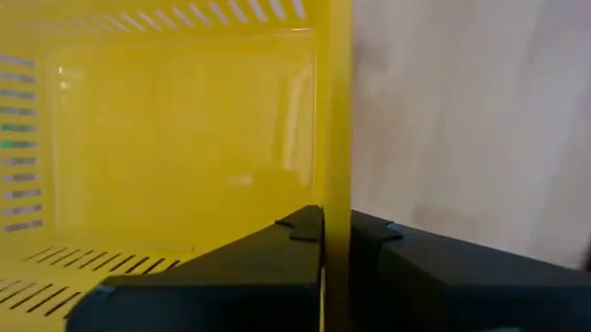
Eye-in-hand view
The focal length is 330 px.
<question>How distant is the yellow basket at (165,133) from the surface at (419,266)?</question>
<answer>0.213 meters</answer>
<question>Which is closest to the camera between the yellow basket at (165,133) and the surface at (515,209)?</question>
<answer>the yellow basket at (165,133)</answer>
<question>how far away is the surface at (195,239) from the camera in this shot</question>
<answer>0.225 meters</answer>
<question>The surface at (198,17) — depth?</question>
<answer>0.203 meters</answer>
<question>Which object has the greater depth, the surface at (474,95) or the surface at (419,266)?</question>
<answer>the surface at (474,95)</answer>
<question>Compute the depth of the surface at (424,140) in camera coordinates.</question>
<answer>0.268 meters</answer>
